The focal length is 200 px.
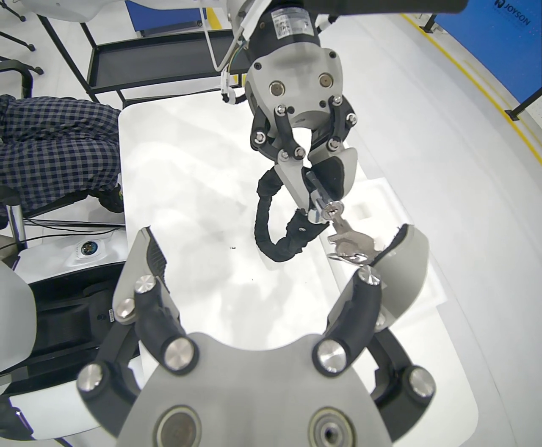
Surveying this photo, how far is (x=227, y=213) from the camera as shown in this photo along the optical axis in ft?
1.522

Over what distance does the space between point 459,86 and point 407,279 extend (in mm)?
2758

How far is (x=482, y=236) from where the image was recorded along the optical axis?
1193mm

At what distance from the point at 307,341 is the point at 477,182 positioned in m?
2.021

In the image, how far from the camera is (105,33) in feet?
5.114

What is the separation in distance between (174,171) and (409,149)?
1.602 meters

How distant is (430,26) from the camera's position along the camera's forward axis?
79.82 inches

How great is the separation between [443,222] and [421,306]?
3.803 feet

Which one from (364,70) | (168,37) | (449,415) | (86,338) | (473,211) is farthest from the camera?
(364,70)

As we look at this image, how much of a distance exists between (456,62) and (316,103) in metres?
3.040

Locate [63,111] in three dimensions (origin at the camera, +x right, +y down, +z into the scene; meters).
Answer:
(-0.617, -0.317, 0.575)

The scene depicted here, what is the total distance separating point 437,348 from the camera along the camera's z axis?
39.4 centimetres

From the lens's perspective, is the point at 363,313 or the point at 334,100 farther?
the point at 334,100

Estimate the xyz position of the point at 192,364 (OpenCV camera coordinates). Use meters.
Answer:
(-0.020, 0.041, 0.054)

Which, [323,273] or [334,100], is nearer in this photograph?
[334,100]

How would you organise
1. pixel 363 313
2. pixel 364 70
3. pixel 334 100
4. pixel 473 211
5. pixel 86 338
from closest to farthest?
pixel 363 313 < pixel 334 100 < pixel 86 338 < pixel 473 211 < pixel 364 70

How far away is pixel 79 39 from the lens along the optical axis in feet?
4.976

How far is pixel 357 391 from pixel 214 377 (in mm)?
38

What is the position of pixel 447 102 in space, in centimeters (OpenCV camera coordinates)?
(161.5, -99.2, 164.0)

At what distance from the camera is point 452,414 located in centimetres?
34.7

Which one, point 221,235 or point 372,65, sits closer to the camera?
point 221,235

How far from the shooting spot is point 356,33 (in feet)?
6.274

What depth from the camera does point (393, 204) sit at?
469 millimetres
